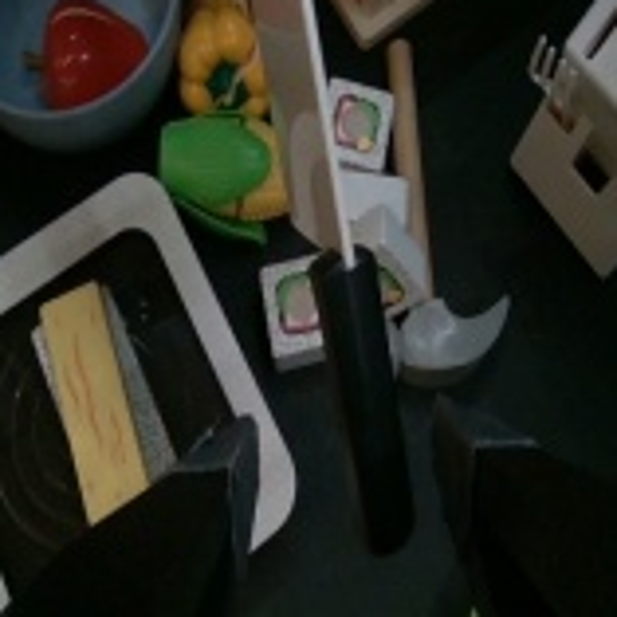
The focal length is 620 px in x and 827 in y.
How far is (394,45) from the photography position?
408 millimetres

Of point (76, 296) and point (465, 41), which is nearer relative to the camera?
point (76, 296)

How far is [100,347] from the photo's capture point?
29.5cm

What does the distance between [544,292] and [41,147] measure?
30.4 cm

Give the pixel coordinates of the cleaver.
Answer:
(312,139)

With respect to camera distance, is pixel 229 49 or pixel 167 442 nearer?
pixel 167 442

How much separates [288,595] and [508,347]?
168 mm

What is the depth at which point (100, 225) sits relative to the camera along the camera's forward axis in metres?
0.35

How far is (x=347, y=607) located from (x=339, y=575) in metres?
0.01

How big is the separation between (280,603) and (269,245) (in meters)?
0.16

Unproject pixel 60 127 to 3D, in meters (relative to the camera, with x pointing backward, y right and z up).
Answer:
(-0.340, -0.134, 0.073)

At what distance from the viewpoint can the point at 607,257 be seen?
1.219 ft

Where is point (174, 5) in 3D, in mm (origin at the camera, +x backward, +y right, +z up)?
(-368, -78, 132)

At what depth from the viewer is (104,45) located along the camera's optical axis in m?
0.36

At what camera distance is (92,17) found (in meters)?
0.36

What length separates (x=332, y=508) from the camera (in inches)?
12.97

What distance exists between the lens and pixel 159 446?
297mm
